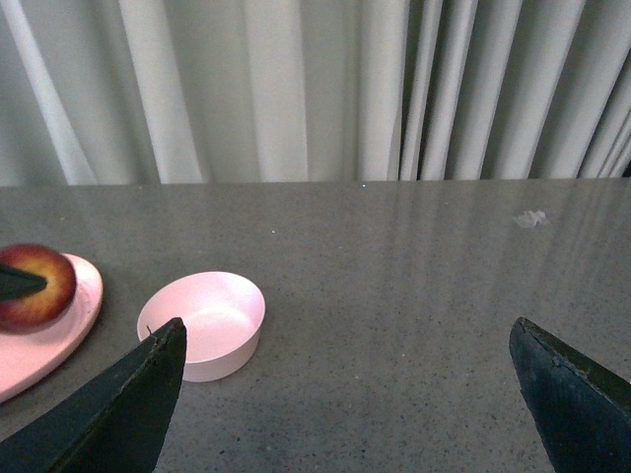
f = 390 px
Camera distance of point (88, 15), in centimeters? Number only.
59.1

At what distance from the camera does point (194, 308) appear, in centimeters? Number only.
43.4

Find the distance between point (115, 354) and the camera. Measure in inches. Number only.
15.4

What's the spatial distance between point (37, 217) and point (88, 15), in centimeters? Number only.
32.5

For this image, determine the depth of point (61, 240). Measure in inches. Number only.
22.5

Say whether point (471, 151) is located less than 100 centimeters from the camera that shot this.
Yes.

